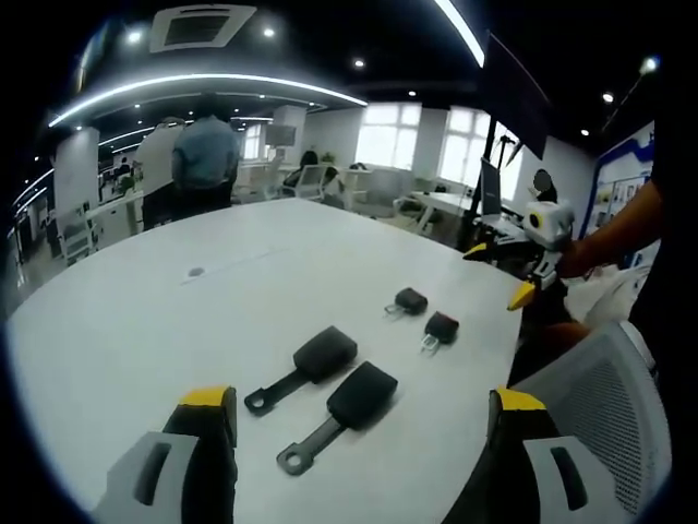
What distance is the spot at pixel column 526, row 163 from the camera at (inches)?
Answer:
122.2 inches
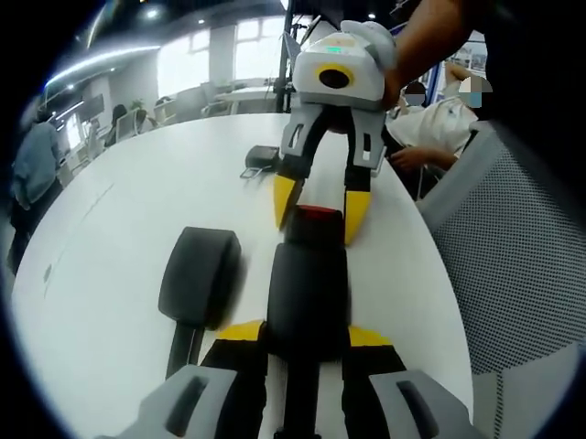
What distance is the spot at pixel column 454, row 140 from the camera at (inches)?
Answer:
23.3 inches
